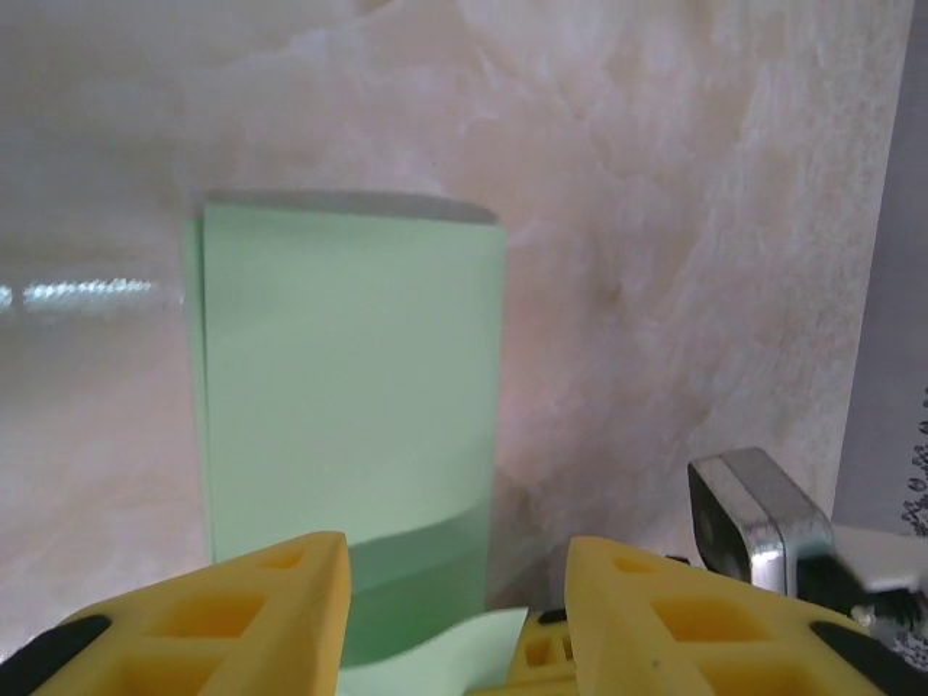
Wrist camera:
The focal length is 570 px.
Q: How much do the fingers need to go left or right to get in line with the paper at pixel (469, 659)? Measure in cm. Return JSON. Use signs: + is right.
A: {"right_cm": 0.3}
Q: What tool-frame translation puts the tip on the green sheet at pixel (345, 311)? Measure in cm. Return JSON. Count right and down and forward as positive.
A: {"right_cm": -3.0, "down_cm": -1.5, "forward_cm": 7.3}
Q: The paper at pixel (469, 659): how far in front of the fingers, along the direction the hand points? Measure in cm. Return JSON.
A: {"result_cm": 4.3}
